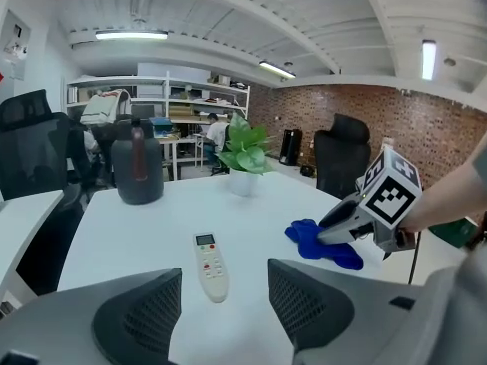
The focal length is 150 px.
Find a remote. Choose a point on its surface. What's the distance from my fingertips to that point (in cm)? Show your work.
Where the fingertips would meet: pixel (234, 259), depth ~ 11.0 cm
Remote: pixel (210, 266), depth ~ 22.0 cm
Ahead = object depth - fingertip depth = 22.0 - 11.0 = 11.0 cm
Right of the fingertips ~ -2.9 cm
Down from the fingertips ~ 6.6 cm
Total distance = sqrt(ahead**2 + right**2 + down**2) = sqrt(11.0**2 + (-2.9)**2 + 6.6**2) = 13.2 cm
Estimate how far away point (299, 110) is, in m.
4.01
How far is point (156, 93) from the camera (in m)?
3.69
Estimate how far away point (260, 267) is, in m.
0.24
